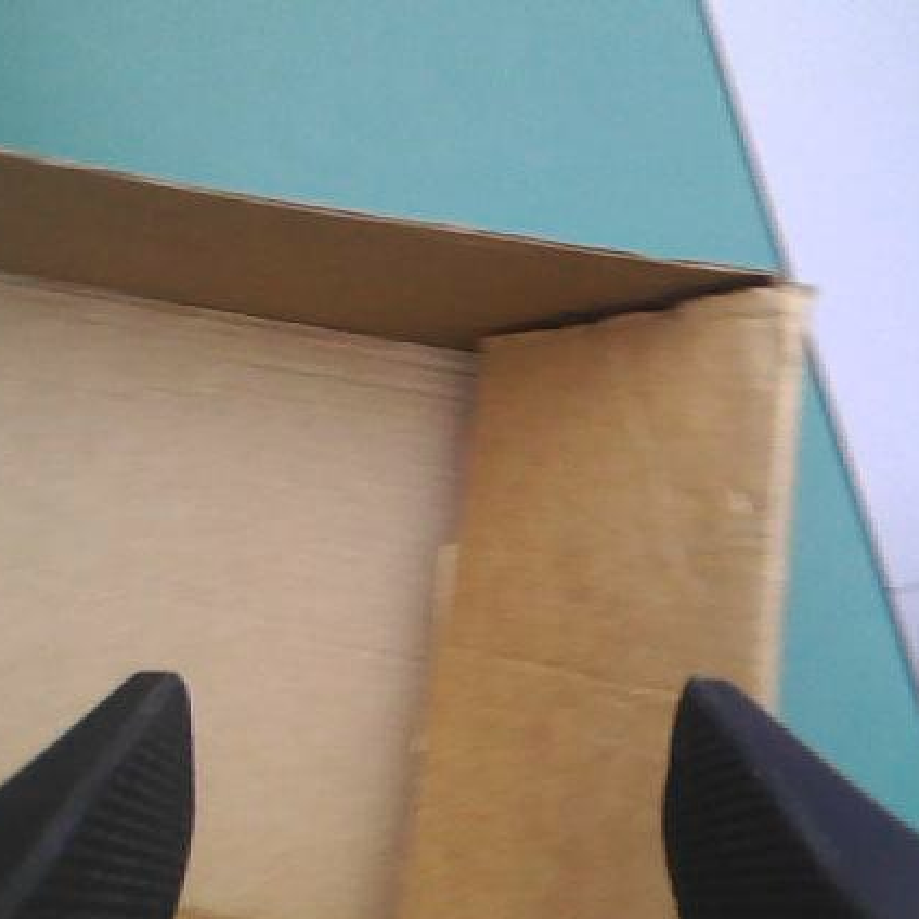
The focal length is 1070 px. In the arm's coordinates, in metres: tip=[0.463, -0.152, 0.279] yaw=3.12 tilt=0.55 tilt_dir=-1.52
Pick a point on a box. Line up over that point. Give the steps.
Box: at (76, 428)
Going straight down, the gripper lands at: (445, 705)
Gap right in the image ≈ -0.113 m
Gap up in the image ≈ 0.081 m
Image right, in the arm's axes = (cos(yaw), sin(yaw)) = (cos(3.12), sin(3.12)) = (-1.000, 0.022)
Image up, in the arm's axes = (-sin(yaw), cos(yaw)) = (-0.022, -1.000)
Move = gap right × image right + gap up × image up = -0.113 × (-1.000, 0.022) + 0.081 × (-0.022, -1.000) = (0.111, -0.083) m
Target = tip + move = (0.463, -0.152) + (0.111, -0.083) = (0.574, -0.235) m
Length of the move = √(0.111² + (-0.083)²) = 0.139 m
Lined up before moving (within 0.02 m)? 0.139 ≥ 0.02, so no
